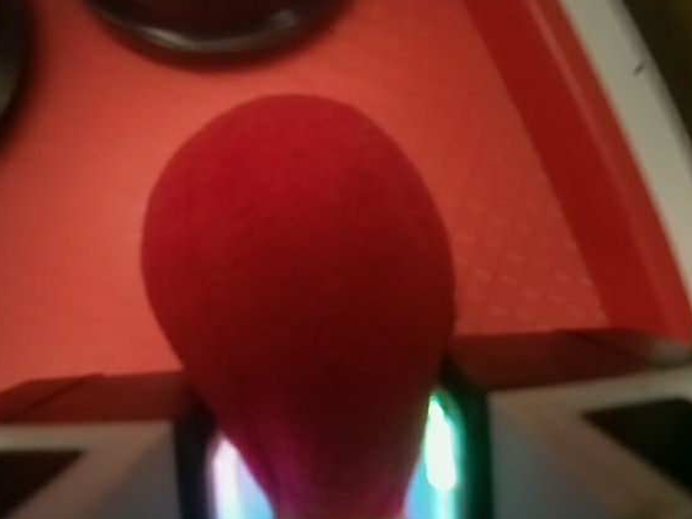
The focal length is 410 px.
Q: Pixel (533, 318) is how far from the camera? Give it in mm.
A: It's about 122 millimetres away.
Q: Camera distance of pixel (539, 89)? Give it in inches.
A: I'd estimate 4.5 inches.
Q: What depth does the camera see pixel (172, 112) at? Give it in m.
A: Around 0.106 metres.
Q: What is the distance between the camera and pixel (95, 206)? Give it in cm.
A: About 10.3 centimetres from the camera.
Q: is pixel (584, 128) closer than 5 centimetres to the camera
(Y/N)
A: N.
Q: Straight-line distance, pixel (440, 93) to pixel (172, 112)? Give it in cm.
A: 7.7 centimetres or so.
